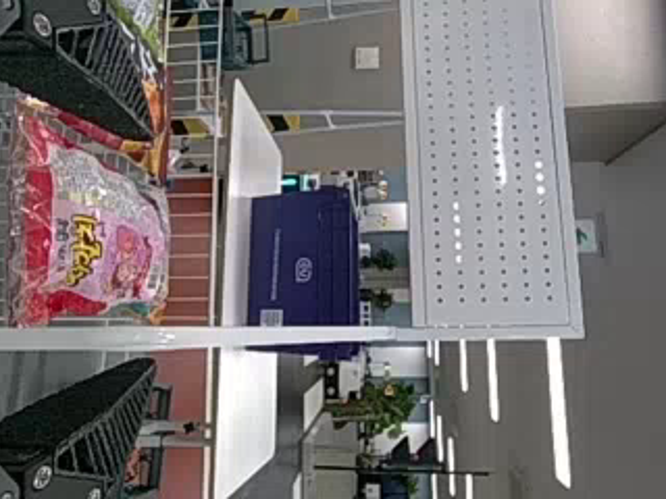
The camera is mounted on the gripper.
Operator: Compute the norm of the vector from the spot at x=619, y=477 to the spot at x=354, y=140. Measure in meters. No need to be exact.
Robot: ~2.6 m
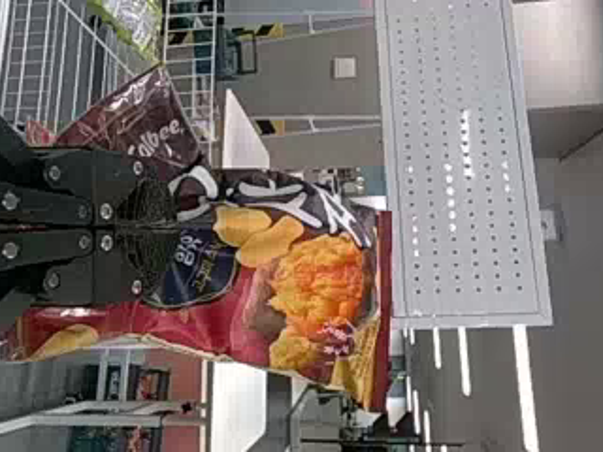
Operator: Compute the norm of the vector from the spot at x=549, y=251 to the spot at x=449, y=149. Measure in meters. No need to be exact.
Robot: ~3.1 m
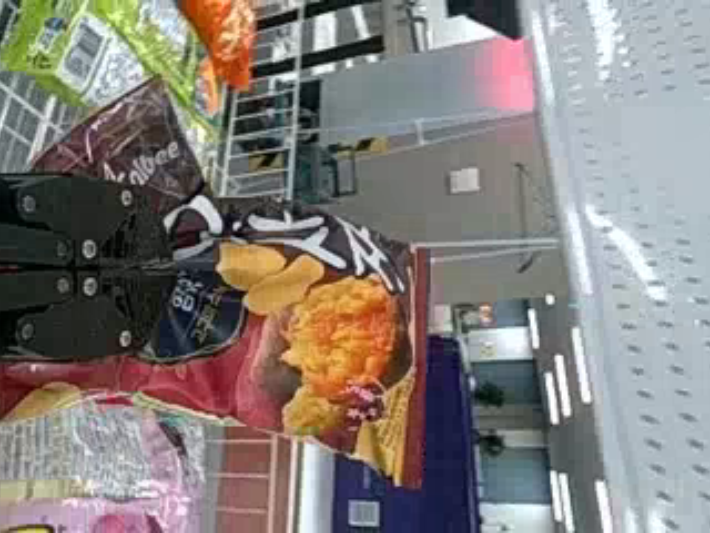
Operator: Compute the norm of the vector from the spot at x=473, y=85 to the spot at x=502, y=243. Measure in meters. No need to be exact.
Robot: ~0.8 m
